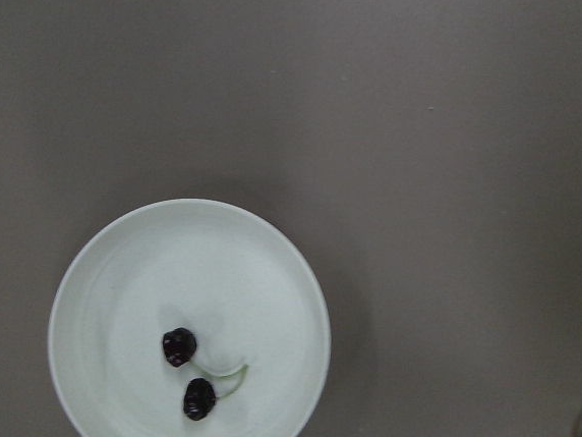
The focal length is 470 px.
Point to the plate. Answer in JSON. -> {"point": [88, 277]}
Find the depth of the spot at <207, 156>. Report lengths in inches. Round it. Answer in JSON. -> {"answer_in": 14}
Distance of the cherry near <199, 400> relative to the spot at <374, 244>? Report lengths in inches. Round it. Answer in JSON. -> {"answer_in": 7}
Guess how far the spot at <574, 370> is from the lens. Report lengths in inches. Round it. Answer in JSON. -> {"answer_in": 13}
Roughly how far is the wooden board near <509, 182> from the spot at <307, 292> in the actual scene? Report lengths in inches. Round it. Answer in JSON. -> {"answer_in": null}
